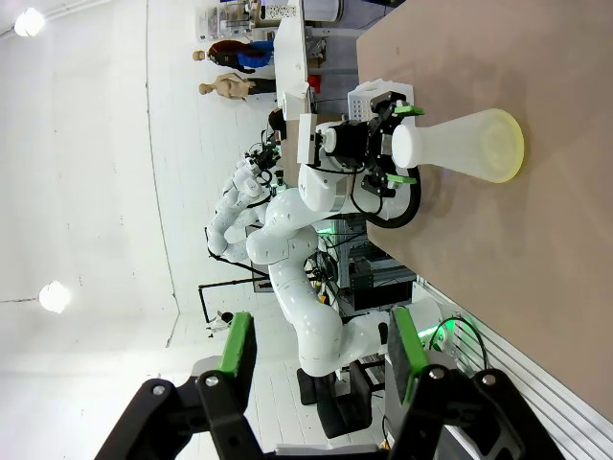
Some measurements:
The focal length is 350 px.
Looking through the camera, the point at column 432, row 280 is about 67 cm away.
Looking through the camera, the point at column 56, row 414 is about 261 cm away.
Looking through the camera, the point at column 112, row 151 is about 408 cm away.
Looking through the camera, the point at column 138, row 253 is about 454 cm away.
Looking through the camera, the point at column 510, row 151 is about 39 cm away.
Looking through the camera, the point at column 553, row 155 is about 34 cm away.
